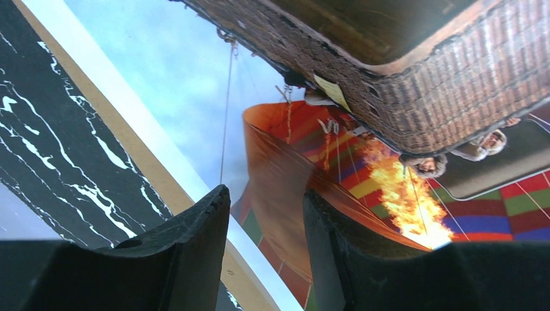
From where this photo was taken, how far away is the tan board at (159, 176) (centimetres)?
Maybe 17.9 cm.

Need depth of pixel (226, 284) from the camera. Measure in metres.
I'd estimate 0.229 m.

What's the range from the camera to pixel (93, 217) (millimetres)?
236 mm from the camera.

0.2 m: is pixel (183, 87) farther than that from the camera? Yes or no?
No.

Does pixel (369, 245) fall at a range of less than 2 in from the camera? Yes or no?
No.

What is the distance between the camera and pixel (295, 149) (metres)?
Close to 0.136 m.

